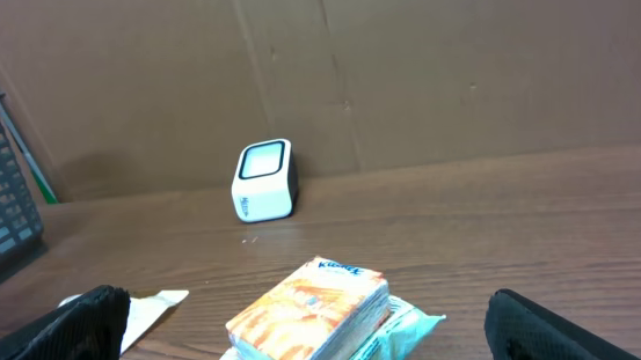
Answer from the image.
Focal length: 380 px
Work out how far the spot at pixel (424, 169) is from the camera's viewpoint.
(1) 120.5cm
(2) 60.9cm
2

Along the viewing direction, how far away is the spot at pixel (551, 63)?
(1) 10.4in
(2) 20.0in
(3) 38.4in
2

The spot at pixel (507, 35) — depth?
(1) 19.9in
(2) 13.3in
1

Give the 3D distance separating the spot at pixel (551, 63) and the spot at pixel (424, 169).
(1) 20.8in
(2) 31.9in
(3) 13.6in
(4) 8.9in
4

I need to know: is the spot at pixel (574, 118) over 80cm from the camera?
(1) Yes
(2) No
2

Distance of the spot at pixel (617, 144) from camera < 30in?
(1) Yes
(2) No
1

